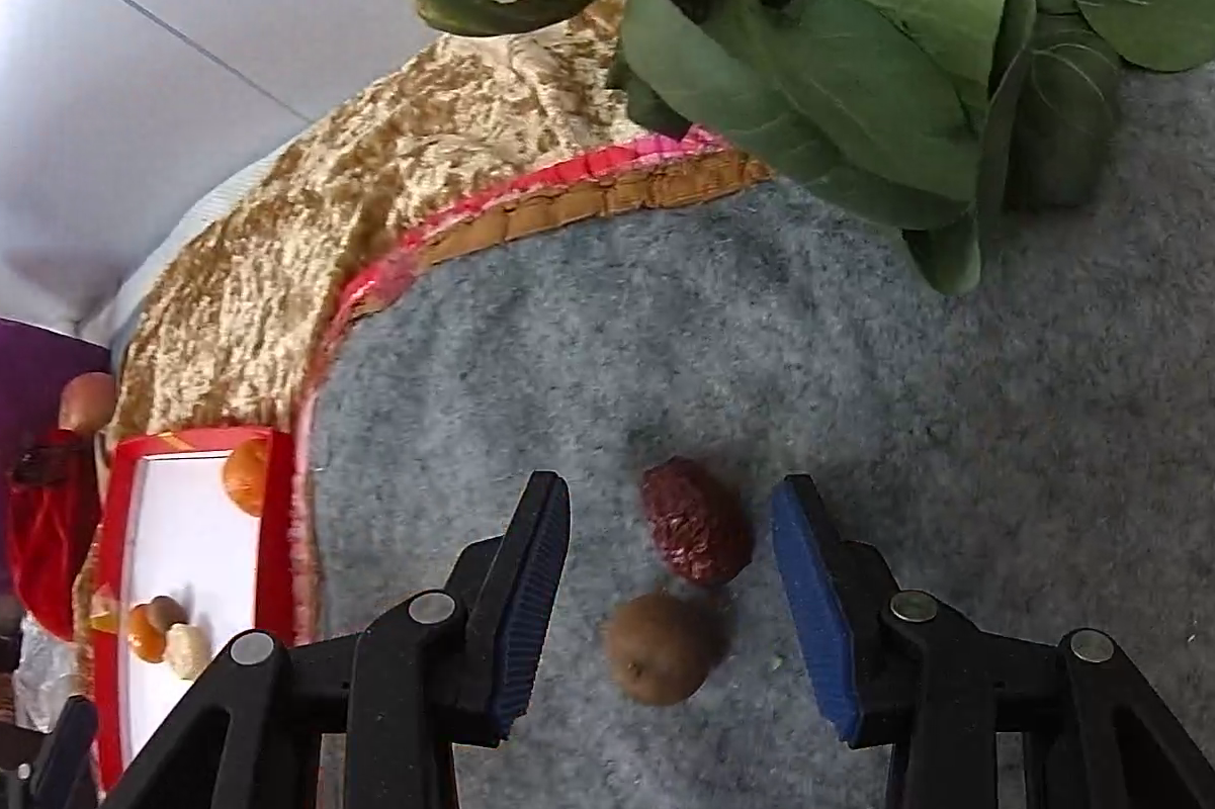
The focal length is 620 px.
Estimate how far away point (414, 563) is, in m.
0.175
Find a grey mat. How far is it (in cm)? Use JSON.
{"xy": [1054, 443], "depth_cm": 10.1}
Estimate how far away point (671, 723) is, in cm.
12.7
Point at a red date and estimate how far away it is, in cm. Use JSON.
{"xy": [695, 521], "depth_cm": 12.7}
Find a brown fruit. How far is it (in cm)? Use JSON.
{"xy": [658, 647], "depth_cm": 12.0}
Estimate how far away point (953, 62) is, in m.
0.090
